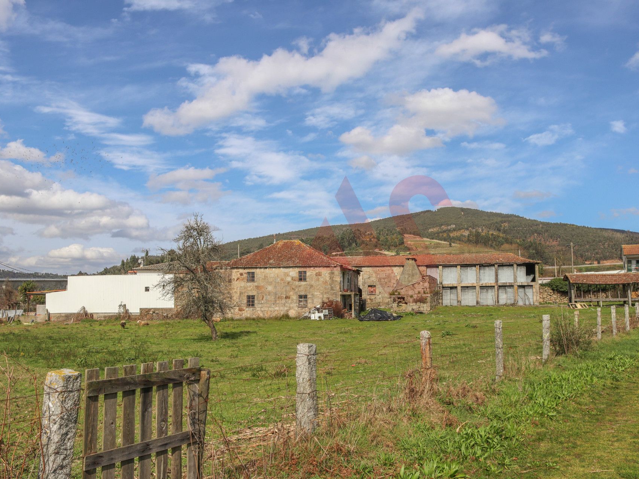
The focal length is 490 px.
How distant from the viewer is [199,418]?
4445 mm

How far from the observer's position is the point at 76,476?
5624mm

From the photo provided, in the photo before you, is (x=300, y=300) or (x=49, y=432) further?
(x=300, y=300)

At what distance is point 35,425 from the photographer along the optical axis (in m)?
7.53

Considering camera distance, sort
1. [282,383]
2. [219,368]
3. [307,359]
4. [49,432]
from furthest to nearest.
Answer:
[219,368]
[282,383]
[307,359]
[49,432]

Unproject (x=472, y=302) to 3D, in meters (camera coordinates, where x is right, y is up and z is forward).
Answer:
(16.61, -6.81, 52.89)

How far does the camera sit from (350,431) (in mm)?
5838

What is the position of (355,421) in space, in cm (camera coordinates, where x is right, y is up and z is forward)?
(45, -229, 614)

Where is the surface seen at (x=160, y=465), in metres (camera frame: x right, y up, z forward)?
(-1.32, -1.88, 4.09)

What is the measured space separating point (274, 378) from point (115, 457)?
8.72m

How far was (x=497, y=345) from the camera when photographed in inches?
377

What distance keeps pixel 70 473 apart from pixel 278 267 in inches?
1557

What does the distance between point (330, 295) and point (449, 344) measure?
2527 cm

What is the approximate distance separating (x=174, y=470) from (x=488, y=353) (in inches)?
450

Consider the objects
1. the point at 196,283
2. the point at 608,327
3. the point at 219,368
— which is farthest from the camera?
the point at 196,283

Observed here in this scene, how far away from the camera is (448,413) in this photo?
7.01 metres

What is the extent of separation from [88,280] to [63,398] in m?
49.6

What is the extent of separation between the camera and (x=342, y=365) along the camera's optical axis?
44.2 feet

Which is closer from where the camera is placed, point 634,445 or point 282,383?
point 634,445

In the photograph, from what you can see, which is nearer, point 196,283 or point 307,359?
point 307,359

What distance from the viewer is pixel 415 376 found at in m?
7.92

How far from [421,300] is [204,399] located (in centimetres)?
4076

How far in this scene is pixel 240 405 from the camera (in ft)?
30.1
